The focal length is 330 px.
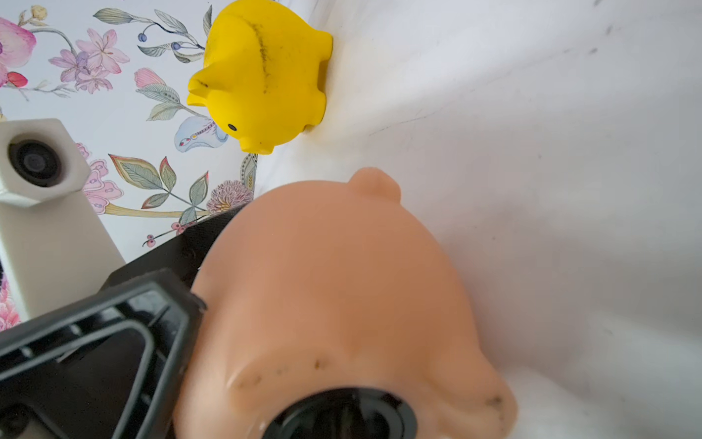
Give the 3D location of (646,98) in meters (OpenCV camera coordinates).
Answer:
(0.072, -0.027, 0.087)

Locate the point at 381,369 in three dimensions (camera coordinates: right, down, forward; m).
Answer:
(0.007, 0.032, 0.075)

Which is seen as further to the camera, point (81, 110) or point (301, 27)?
point (81, 110)

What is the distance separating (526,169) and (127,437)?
14.0 centimetres

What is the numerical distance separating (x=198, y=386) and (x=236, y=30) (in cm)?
24.0

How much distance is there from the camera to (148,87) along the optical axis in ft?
1.731

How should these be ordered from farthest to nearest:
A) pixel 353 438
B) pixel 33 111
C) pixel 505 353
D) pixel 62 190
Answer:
pixel 33 111 > pixel 62 190 > pixel 505 353 > pixel 353 438

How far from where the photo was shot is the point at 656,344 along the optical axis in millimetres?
80

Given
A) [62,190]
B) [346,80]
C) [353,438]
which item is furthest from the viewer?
[346,80]

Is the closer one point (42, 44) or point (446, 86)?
point (446, 86)

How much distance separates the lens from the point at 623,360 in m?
0.085

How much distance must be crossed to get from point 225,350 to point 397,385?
0.136 feet

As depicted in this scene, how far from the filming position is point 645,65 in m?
0.088

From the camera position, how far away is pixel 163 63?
0.536 m

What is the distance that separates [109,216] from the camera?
1.671 ft

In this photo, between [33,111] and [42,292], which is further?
[33,111]

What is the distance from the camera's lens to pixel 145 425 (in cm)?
8.0

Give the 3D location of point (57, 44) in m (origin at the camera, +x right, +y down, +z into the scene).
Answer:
(-0.428, -0.236, 0.471)

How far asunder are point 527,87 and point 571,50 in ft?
0.047

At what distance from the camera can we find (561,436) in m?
0.096

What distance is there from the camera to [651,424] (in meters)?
0.079

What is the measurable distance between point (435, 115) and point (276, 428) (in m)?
0.133

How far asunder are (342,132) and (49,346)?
0.672 feet
